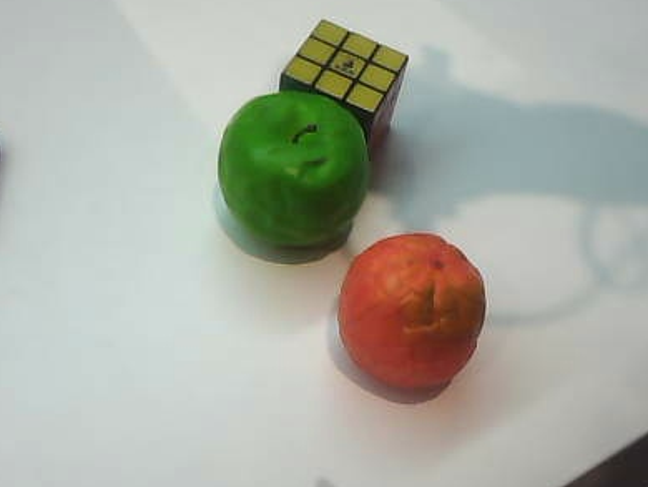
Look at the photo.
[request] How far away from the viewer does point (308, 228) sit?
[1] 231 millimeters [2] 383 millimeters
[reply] 2
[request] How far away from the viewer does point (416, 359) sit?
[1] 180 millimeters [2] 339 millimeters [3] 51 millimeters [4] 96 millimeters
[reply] 2
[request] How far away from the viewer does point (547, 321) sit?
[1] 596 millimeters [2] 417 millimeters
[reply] 2
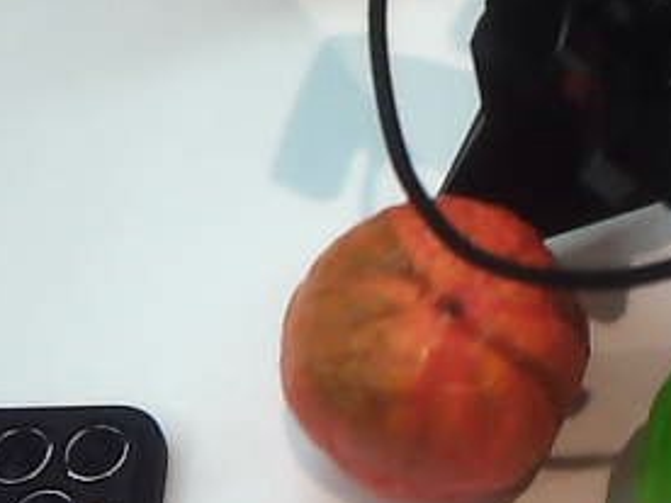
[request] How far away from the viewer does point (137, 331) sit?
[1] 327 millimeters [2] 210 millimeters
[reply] 1
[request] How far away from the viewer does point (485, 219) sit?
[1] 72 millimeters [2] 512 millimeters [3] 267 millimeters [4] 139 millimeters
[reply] 3
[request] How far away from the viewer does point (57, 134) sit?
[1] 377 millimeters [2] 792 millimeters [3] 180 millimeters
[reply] 1
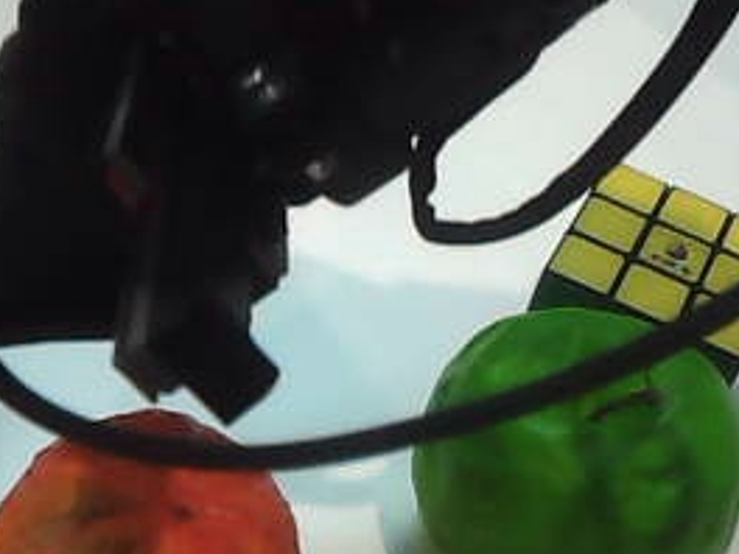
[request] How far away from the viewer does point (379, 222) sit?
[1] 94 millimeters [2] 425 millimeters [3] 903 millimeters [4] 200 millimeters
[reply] 2
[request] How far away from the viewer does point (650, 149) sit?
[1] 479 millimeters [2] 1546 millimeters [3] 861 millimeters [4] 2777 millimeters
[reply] 1
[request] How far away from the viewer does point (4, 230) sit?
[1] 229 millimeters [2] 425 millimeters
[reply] 1
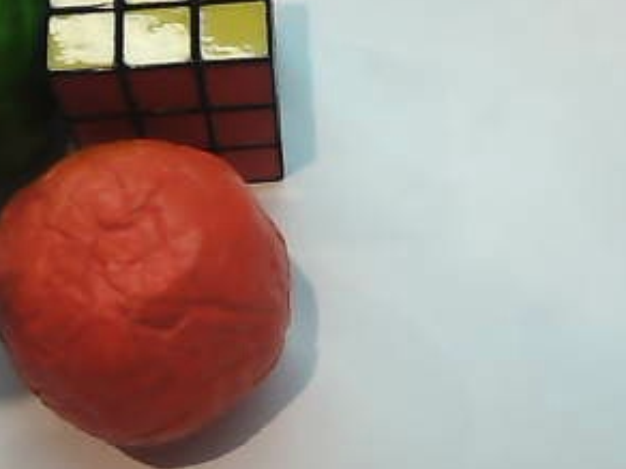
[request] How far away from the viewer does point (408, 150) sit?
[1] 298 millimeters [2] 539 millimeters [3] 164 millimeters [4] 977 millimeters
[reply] 1
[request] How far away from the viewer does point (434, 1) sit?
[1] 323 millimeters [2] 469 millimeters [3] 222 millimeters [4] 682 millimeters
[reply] 1
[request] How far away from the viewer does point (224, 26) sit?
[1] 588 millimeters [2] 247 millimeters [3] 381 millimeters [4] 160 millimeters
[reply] 2
